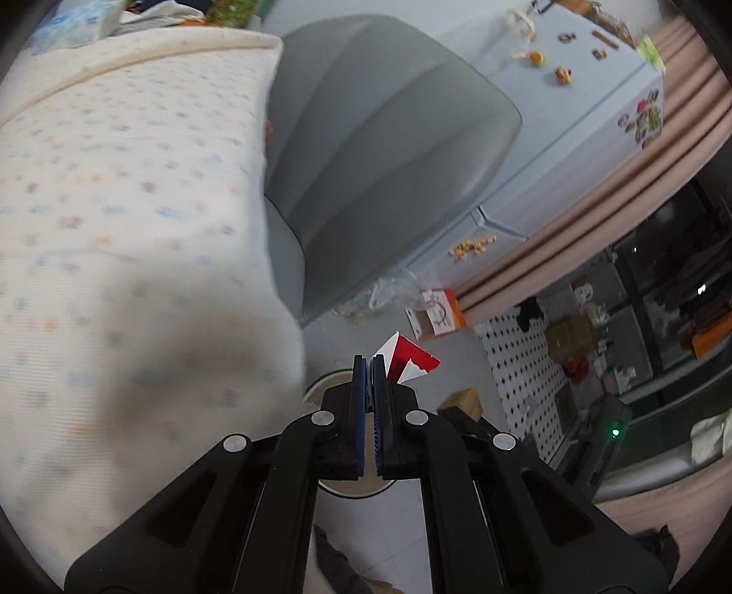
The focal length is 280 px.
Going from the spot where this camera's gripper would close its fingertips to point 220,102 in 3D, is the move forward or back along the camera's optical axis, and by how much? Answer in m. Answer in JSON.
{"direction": "forward", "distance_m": 0.044}

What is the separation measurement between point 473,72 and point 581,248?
2.963 ft

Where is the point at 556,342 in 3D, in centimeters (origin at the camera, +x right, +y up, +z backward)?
(167.1, -43.6, -203.9)

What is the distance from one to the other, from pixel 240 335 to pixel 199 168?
0.107 meters

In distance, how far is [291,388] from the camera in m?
0.119

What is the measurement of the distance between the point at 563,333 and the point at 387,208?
241.0 centimetres

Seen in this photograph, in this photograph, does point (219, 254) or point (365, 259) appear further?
point (365, 259)

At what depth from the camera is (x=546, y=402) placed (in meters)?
1.664

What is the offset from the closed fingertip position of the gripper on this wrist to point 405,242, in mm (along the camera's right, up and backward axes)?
(51, 100, -226)

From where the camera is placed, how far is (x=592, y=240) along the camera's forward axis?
0.843 meters

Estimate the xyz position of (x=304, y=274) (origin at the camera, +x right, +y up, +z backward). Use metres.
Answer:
(-0.113, 0.034, -0.513)

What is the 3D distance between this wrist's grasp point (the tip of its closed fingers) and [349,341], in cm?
91.0

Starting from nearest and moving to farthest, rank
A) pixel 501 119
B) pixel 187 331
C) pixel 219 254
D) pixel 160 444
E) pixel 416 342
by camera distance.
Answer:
pixel 160 444 < pixel 187 331 < pixel 219 254 < pixel 501 119 < pixel 416 342

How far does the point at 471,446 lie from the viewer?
0.073m

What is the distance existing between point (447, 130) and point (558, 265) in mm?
942

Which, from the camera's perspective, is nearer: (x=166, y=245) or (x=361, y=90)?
(x=166, y=245)

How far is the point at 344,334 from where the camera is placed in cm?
102.7

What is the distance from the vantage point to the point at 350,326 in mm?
1055

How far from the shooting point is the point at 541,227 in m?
1.017

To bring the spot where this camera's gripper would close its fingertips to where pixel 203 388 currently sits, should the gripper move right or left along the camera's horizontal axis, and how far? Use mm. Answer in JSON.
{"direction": "left", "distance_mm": 62}

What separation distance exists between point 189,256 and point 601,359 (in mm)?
3001

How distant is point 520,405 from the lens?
1455 millimetres

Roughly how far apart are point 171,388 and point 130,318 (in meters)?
0.033

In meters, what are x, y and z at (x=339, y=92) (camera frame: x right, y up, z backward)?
(-0.046, 0.354, -0.405)

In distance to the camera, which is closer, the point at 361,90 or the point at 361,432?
the point at 361,432

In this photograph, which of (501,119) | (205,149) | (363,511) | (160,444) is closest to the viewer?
(160,444)

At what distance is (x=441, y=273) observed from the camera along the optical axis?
1117 millimetres
